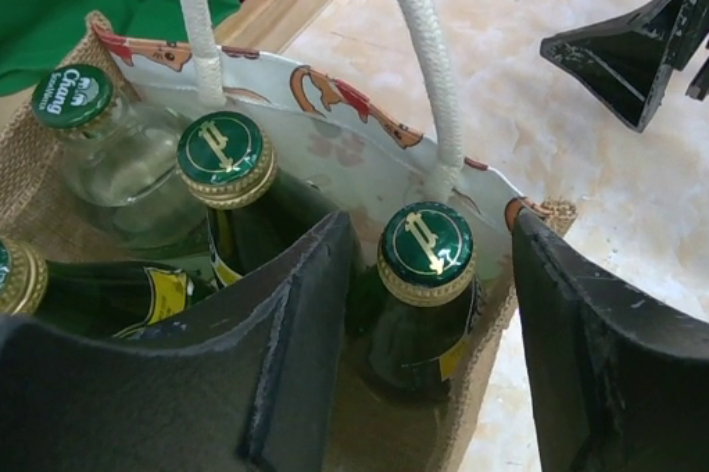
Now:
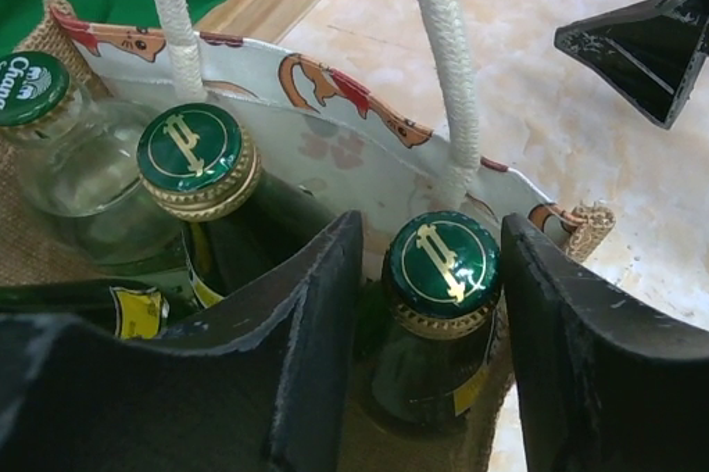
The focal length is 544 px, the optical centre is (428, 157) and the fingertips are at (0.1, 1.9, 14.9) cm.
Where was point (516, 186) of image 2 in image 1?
[495, 182]
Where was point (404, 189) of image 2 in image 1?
[399, 185]
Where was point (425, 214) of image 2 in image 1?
[413, 204]
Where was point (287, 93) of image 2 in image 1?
[297, 100]
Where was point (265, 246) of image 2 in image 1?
[279, 232]
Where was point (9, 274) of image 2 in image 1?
[49, 257]
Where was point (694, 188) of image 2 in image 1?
[670, 186]
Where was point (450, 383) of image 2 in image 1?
[436, 351]
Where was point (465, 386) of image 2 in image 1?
[449, 353]
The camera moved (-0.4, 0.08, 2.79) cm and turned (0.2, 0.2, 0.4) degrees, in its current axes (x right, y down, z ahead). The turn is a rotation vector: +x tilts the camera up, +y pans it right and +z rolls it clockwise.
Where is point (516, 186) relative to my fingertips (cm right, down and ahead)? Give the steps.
Same point in image 1: (495, 182)
Lens distortion: small
Corrected for the turn = (495, 182) rotated by (-0.2, -0.2, -0.4) degrees = (493, 183)
Disparity in x = 493 - 516 = -23 px
Pixels from centre = 493 - 428 = 65 px
Depth = (focal length * move right - pixels from centre * move ahead) / disparity = (544 * (-0.4) - 65 * 2.79) / (-23) = (-217.6 - 181.35) / (-23) = -398.95 / (-23) = 17.3 cm
Right of the camera = (x - centre x) * depth / focal length = (516 - 428) * 17.3 / 544 = 2.8 cm
Down from the camera = (y - centre y) * depth / focal length = (186 - 157) * 17.3 / 544 = 0.9 cm
Offset = (right, down, depth) - fingertips = (2.8, 0.9, 17.3) - (0.1, 1.9, 14.9) = (2.7, -1.0, 2.4) cm
If I closed now, would that point be between the fingertips? no
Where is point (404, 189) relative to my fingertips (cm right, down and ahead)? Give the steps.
Same point in image 1: (399, 185)
Lens distortion: small
Corrected for the turn = (399, 185) rotated by (-0.2, -0.2, -0.4) degrees = (397, 187)
Disparity in x = 397 - 404 = -7 px, too small to triangulate
Estimated depth ~ 21.8 cm
Right of the camera = (x - centre x) * depth / focal length = (404 - 428) * 21.8 / 544 = -1.0 cm
Down from the camera = (y - centre y) * depth / focal length = (189 - 157) * 21.8 / 544 = 1.3 cm
Offset = (right, down, depth) - fingertips = (-1.0, 1.3, 21.8) - (0.1, 1.9, 14.9) = (-1.1, -0.6, 6.9) cm
If I closed now, would that point be between the fingertips? no
